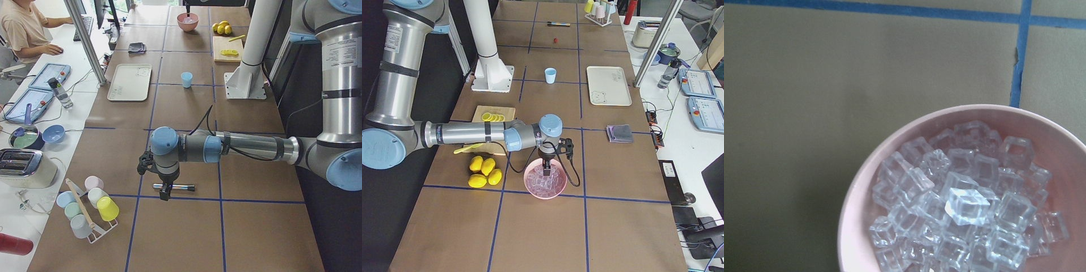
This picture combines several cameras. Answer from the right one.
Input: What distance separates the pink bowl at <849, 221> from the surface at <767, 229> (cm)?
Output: Roughly 15.4 cm
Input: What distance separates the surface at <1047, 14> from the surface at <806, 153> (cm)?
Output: Roughly 29.3 cm
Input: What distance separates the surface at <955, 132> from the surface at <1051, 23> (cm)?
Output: Roughly 15.8 cm
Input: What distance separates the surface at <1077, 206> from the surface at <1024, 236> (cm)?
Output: Roughly 5.0 cm
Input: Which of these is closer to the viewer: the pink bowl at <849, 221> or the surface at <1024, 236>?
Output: The pink bowl at <849, 221>
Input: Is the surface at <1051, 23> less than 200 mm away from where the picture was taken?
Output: No
